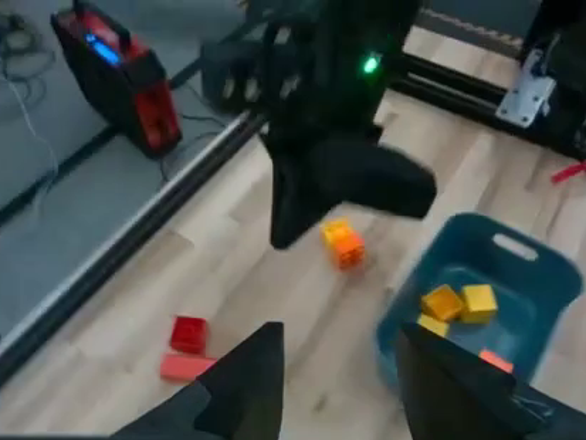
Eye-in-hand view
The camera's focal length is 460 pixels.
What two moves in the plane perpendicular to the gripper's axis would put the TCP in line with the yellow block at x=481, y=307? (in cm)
17.6 cm right, 15.2 cm down
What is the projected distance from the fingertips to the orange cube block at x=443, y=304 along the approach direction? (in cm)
~34.3 cm
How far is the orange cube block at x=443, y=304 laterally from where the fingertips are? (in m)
0.139 m right
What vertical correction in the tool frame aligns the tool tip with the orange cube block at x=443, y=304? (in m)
0.154 m down
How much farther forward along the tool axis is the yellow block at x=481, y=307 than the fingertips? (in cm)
~33.4 cm
